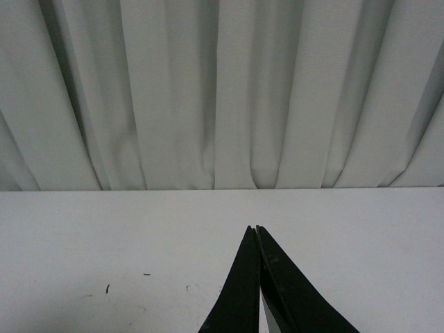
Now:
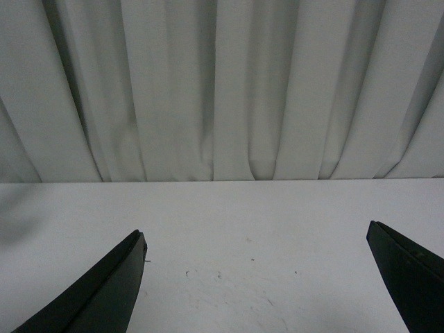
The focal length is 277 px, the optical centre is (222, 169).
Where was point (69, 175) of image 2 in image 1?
[68, 183]
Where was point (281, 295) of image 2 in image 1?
hidden
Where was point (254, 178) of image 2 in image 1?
[257, 187]
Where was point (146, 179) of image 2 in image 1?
[146, 187]
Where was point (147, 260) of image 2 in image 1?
[146, 273]
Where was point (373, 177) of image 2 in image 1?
[377, 185]
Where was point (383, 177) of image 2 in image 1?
[387, 186]
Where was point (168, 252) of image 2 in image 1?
[168, 264]
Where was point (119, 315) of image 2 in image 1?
on the gripper
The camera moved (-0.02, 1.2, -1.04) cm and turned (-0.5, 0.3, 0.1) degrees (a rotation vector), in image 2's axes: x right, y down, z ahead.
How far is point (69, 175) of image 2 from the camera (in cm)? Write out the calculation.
Same point in image 1: (68, 183)
Lens distortion: small
Corrected for the turn = (68, 183) rotated by (0.5, -0.3, -0.1) degrees = (66, 181)
Parallax in y = 181 - 175 = 6 px, too small to triangulate
Depth: about 58.7 cm
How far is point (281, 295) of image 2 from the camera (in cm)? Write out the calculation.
Same point in image 1: hidden, so can't triangulate
Depth: about 36.8 cm
